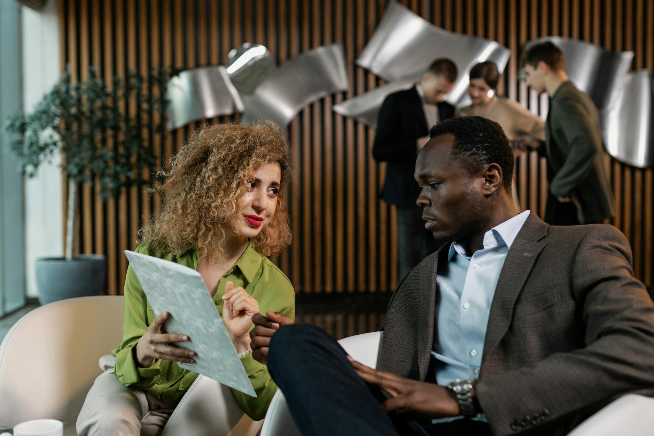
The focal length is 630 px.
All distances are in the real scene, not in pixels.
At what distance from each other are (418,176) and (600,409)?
0.68 metres

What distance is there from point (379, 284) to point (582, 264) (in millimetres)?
4896

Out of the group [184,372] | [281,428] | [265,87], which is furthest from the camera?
[265,87]

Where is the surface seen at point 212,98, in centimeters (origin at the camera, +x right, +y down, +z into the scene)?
(-108, -112, 588)

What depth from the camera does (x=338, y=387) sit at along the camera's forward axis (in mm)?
1150

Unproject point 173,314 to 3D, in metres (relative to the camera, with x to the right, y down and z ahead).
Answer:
(-0.35, 0.22, 1.44)

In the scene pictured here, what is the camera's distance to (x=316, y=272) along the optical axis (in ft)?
20.2

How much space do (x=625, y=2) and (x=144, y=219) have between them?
5009mm

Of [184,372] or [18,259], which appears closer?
[184,372]

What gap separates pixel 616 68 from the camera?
20.2 feet

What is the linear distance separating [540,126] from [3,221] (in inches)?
181

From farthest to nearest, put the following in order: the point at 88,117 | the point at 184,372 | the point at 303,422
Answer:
the point at 88,117
the point at 184,372
the point at 303,422

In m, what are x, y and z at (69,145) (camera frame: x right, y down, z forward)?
(-2.05, -0.58, 4.97)

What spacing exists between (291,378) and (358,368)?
175 millimetres

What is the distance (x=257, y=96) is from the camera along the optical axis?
5.95 metres

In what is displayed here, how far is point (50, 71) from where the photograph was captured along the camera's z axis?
575 centimetres

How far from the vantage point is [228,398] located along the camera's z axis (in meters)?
1.63

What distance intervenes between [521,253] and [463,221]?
0.18 metres

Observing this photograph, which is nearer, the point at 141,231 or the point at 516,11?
the point at 141,231

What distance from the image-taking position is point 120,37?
232 inches

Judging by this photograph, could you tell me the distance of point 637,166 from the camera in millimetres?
6257

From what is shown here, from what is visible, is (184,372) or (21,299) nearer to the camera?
(184,372)

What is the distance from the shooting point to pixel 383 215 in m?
6.17
